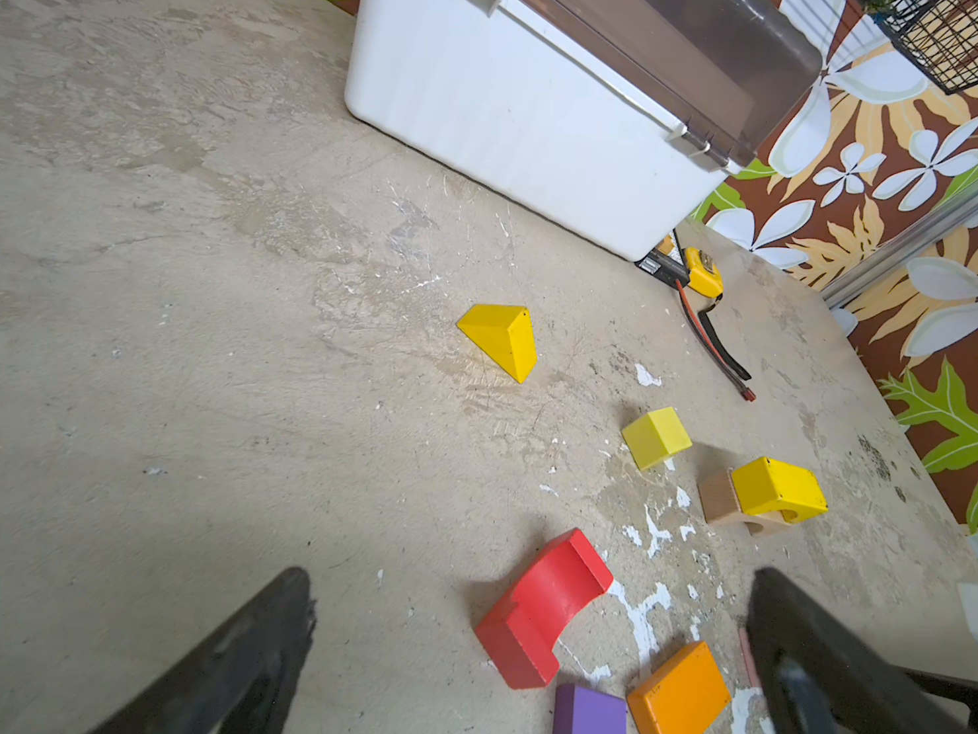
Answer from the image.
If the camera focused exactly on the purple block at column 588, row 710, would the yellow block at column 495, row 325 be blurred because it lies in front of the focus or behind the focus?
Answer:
behind the focus
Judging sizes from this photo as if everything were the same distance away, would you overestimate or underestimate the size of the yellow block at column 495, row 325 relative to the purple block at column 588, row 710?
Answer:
underestimate
